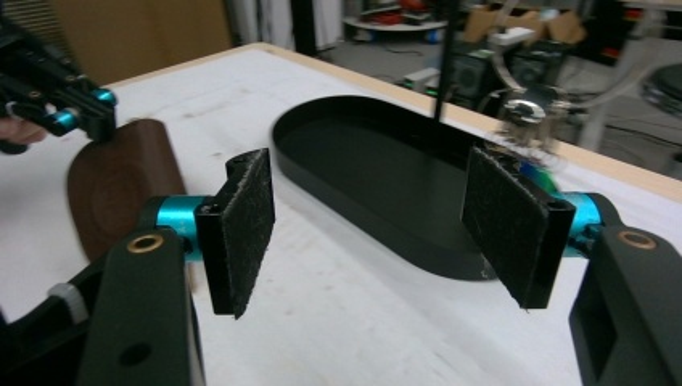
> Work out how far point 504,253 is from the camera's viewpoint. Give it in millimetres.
88 mm
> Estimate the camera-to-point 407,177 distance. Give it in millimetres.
347 mm
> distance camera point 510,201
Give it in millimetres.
84 mm
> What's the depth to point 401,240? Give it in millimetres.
261 mm
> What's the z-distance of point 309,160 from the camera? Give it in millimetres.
377 mm
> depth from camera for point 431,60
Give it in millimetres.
2470 mm
